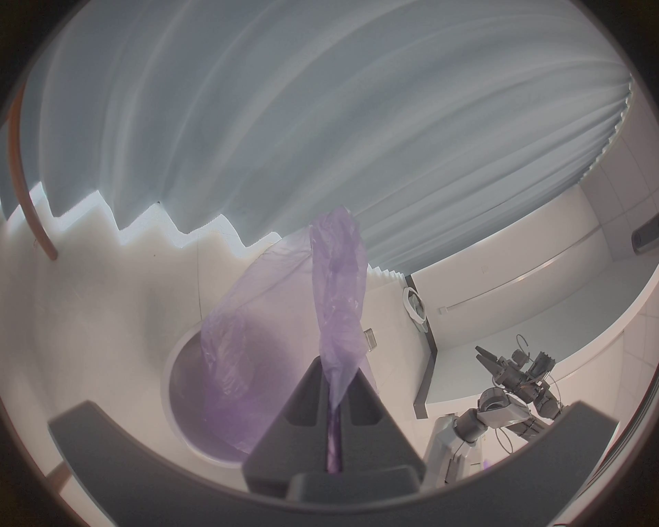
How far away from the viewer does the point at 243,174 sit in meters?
0.361

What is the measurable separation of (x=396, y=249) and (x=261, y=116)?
1.056 m

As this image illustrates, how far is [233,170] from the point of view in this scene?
1.004 feet

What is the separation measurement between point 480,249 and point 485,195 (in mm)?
1264

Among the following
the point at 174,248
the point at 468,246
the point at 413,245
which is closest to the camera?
the point at 174,248

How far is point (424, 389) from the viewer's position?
1.131 m

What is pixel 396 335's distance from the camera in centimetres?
120.5

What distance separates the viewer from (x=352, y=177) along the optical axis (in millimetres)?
484

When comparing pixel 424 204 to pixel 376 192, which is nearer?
pixel 376 192

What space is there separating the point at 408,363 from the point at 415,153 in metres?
1.358

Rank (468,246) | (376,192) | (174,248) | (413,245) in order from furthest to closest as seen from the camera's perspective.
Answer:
(468,246) > (413,245) > (376,192) > (174,248)

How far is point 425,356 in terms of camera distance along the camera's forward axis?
1.554 metres

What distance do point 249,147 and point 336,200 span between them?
0.315 m

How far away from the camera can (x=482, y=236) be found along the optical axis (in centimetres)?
139.6

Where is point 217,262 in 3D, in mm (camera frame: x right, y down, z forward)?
(-328, -7, 461)

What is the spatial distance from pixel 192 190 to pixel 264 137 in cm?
16.9

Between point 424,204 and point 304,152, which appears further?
point 424,204

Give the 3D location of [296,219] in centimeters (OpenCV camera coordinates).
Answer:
(-11.8, -15.3, 59.1)

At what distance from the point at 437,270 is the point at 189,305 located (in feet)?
7.094

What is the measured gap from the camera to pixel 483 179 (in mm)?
541

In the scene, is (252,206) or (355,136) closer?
(355,136)

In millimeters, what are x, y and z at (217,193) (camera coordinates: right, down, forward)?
(-251, -157, 336)

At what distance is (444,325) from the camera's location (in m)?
1.773
